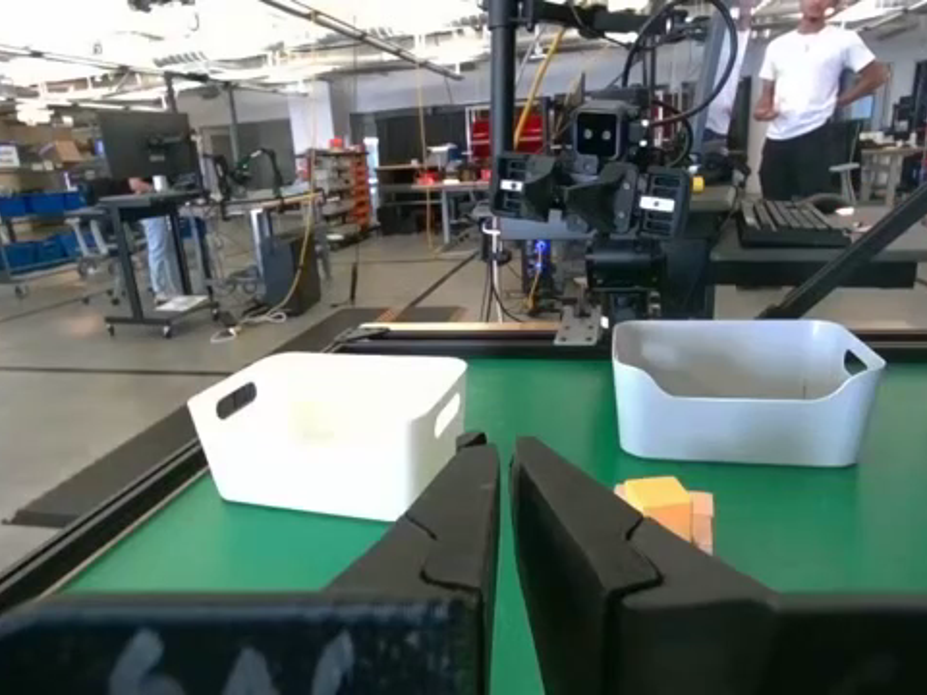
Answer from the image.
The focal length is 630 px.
Operator: How far back from the lens is the orange-yellow block at (659,495)?
Robot: 375 mm
Operator: Is the orange-yellow block at (659,495) on the left or right of the gripper as seen in the photo?
Robot: right
Operator: wrist view, fingers at the orange-yellow block at (659,495), up or down?
Robot: down
